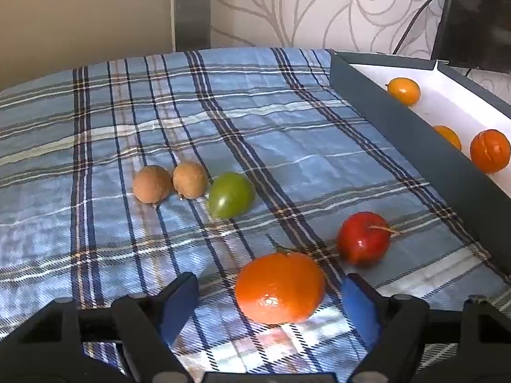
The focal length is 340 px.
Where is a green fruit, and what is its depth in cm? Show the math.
Pixel: (229, 195)
Edges: (205, 205), (253, 186)
Apparent size = √((253 − 205)² + (205 − 186)²) = 52 px
Actual size ≈ 3.1 cm
Distance = focal length × actual size / apparent size = 340 × 3.1 / 52 = 20.3 cm
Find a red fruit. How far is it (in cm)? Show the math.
Pixel: (364, 237)
Edges: (349, 263), (378, 214)
Apparent size = √((378 − 349)² + (263 − 214)²) = 57 px
Actual size ≈ 3.0 cm
Distance = focal length × actual size / apparent size = 340 × 3.0 / 57 = 17.9 cm
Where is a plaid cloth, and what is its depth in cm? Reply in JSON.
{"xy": [45, 170], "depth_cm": 22.6}
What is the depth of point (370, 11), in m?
0.564
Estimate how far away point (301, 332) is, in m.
0.150
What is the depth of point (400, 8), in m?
0.578
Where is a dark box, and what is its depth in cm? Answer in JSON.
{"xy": [430, 151], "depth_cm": 23.7}
